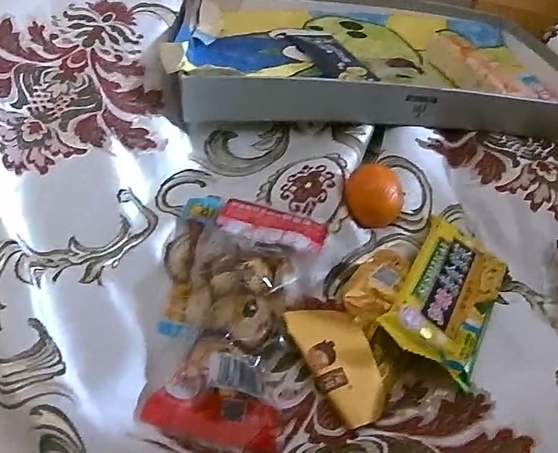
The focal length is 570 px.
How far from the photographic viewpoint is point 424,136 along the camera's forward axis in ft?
1.279

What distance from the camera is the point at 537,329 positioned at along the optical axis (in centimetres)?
28.7

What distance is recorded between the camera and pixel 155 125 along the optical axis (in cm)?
37.6

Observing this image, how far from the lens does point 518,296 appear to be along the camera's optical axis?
311 mm

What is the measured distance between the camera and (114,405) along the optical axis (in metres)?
0.215

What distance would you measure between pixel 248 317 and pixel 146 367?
5.2 centimetres

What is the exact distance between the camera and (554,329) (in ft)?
0.947

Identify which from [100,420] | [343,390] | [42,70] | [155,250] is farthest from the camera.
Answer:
[42,70]

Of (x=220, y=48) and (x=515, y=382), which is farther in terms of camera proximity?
(x=220, y=48)

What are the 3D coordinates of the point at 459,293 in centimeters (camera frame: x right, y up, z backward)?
(9.6, -3.3, -28.7)

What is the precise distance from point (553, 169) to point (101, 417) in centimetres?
33.5

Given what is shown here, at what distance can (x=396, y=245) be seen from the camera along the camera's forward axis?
12.53 inches

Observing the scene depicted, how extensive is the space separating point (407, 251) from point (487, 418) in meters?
0.116

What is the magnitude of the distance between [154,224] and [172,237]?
13 millimetres

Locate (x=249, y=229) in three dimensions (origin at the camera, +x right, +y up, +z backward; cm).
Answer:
(-1.6, -0.1, -30.4)

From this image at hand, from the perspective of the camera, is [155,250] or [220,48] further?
[220,48]

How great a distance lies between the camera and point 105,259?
0.946 feet

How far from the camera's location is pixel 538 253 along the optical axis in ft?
1.089

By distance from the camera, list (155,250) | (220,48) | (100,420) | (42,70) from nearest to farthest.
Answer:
(100,420)
(155,250)
(42,70)
(220,48)

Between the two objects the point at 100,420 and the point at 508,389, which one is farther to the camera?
the point at 508,389

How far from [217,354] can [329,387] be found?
0.170 feet

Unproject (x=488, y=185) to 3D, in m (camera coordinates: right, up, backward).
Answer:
(0.141, 0.031, -0.363)

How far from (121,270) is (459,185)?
22.5 centimetres
